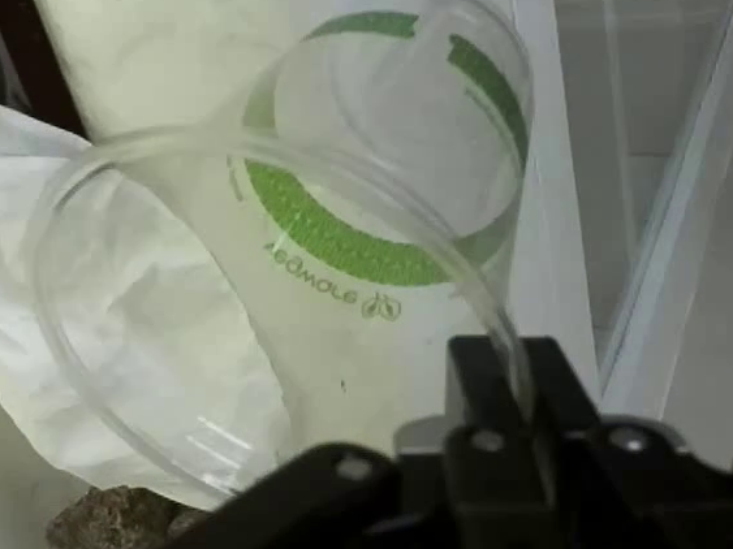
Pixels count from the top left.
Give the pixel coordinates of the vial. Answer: no vial in this image
The surface at (96,5) vs the surface at (388,26): how much deeper into the scene is the first? Roughly is fine. Write numbers in words. Answer: four inches
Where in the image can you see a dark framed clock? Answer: no dark framed clock in view
Between the surface at (51,478) and the surface at (560,288), how far is it? Roughly is fine. Write numbers in words. Answer: twelve inches
